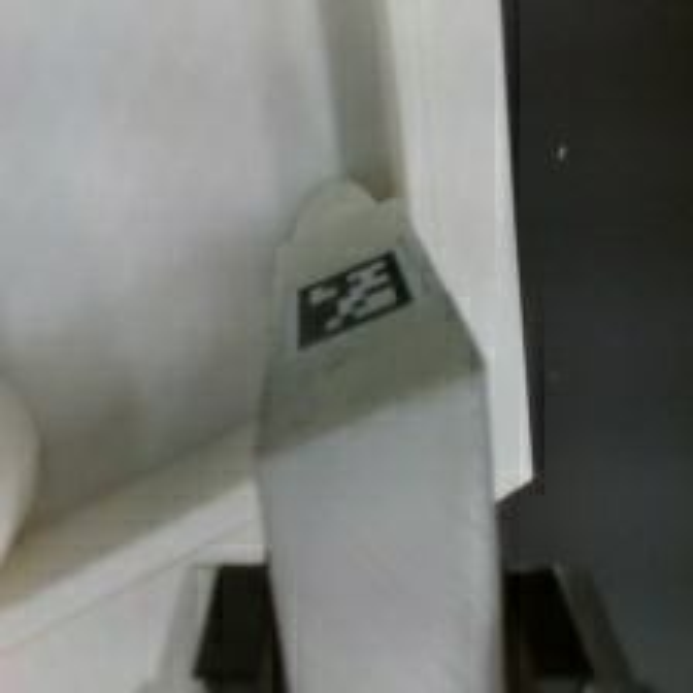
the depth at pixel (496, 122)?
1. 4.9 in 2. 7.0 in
1
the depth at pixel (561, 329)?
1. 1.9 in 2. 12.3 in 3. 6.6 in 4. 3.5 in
3
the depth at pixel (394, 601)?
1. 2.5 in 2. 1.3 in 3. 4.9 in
1
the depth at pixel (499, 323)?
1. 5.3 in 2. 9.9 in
1
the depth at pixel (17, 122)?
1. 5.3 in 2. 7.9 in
1
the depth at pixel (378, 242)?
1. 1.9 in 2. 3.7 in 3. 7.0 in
2
